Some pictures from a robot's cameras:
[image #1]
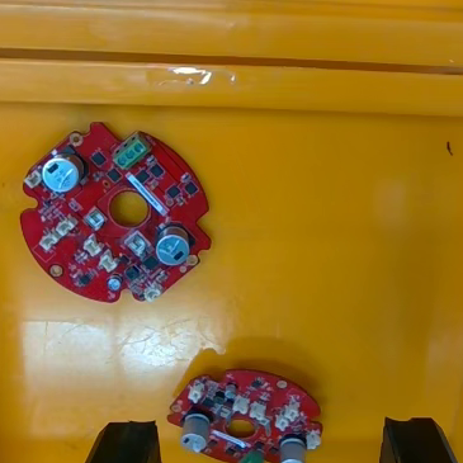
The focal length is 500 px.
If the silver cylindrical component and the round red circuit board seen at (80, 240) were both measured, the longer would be the round red circuit board.
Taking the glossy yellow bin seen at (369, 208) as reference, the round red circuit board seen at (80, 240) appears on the left side in the photo.
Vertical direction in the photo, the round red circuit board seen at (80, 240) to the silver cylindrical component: down.
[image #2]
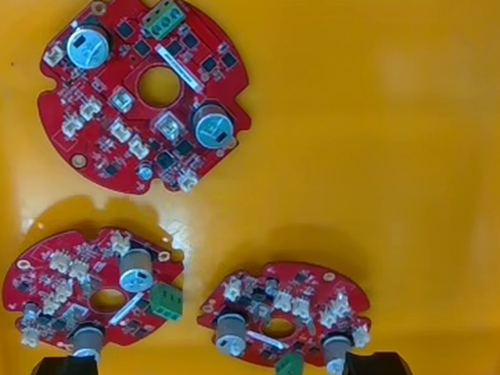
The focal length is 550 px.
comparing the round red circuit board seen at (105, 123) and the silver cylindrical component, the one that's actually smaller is the silver cylindrical component.
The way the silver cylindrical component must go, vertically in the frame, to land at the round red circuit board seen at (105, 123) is up.
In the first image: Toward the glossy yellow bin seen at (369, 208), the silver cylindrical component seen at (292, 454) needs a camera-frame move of 40mm right, 151mm up and 38mm back.
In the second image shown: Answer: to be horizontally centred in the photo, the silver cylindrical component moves right.
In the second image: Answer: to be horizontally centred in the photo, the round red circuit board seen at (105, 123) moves right.
